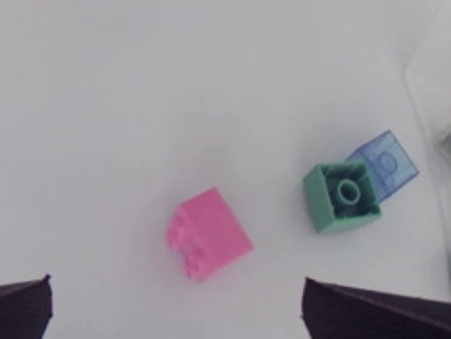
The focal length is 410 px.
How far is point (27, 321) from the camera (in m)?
0.087
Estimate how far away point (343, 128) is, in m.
0.239
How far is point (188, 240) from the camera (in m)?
0.171
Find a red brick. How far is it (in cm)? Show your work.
Pixel: (211, 233)
Edge pixels: (183, 203), (224, 266)
Size in the image = √((224 − 183)² + (266 − 203)²) = 75 px
Real size ≈ 3.1 cm
Depth = focal length × real size / size in the image = 410 × 3.1 / 75 = 16.9 cm
